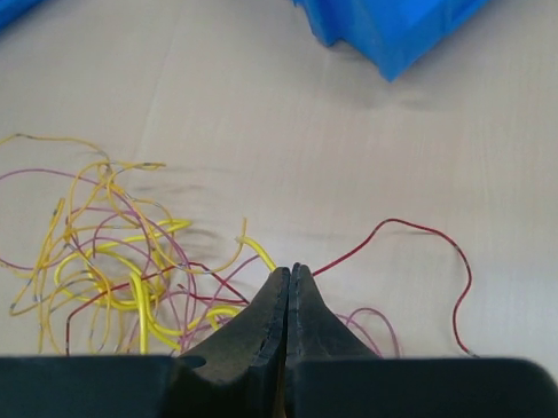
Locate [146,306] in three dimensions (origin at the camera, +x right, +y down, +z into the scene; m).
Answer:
(-0.074, 0.054, 0.255)

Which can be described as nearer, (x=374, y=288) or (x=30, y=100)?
(x=374, y=288)

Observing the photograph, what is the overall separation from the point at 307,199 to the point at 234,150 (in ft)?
0.193

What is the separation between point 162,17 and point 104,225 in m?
0.158

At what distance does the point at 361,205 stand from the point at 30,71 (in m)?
0.279

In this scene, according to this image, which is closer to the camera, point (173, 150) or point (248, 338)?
point (248, 338)

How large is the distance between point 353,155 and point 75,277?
0.185 metres

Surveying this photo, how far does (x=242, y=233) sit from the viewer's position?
262mm

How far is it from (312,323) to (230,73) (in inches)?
9.38

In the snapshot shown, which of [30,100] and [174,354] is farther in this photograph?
[30,100]

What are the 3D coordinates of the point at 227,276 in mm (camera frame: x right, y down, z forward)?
(-29, 38, 256)

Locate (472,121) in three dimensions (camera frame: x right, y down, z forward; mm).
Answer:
(107, -48, 243)

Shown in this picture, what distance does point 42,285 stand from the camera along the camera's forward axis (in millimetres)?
290

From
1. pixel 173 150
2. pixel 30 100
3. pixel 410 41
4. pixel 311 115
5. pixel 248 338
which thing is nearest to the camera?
pixel 248 338

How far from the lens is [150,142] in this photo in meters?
0.302

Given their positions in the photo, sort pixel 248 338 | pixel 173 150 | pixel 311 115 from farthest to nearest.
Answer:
pixel 173 150 > pixel 311 115 > pixel 248 338

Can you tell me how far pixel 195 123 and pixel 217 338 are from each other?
22.7cm

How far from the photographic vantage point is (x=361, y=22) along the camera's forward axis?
0.770ft

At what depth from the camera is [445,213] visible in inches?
9.13

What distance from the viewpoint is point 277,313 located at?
102 mm

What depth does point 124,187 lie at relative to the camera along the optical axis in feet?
0.973

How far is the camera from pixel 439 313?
217 mm

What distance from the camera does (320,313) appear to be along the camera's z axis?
101 millimetres
